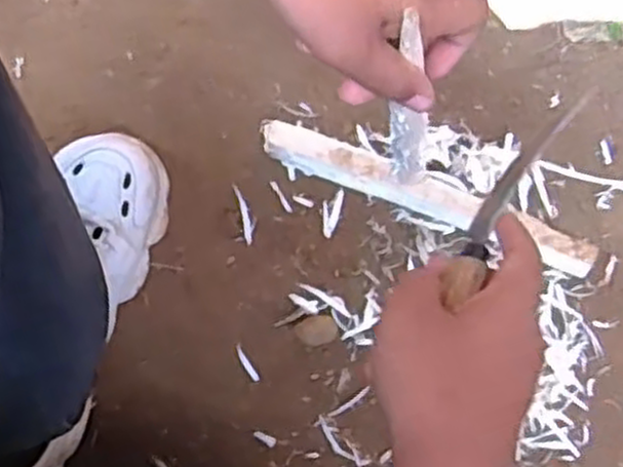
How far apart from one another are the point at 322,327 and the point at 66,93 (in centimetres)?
29.7

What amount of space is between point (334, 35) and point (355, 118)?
0.934ft

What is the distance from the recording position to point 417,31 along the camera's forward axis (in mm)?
383

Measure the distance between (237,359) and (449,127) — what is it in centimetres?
25.9

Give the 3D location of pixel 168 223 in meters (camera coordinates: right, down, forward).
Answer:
(-0.116, -0.008, 0.662)

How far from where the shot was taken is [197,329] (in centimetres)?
64.7

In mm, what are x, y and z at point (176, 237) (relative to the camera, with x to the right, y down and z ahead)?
(-110, 3, 659)

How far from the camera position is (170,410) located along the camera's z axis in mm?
660

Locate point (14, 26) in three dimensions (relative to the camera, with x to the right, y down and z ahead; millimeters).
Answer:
(-265, -185, 730)

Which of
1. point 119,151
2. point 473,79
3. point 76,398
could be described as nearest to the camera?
point 76,398

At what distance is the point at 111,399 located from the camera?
25.78 inches

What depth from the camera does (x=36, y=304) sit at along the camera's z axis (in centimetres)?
45.3

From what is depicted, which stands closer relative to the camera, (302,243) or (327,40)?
(327,40)

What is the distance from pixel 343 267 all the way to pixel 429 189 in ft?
0.297

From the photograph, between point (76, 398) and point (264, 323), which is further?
point (264, 323)

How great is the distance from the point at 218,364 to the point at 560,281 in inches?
10.97

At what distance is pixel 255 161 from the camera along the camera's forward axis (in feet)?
2.177

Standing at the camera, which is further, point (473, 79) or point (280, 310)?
point (473, 79)

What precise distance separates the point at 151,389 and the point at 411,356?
0.364 meters

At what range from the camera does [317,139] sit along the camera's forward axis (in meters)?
0.648

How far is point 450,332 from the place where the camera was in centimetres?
34.9

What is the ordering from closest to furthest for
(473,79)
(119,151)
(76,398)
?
(76,398) → (119,151) → (473,79)

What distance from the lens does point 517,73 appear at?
737mm
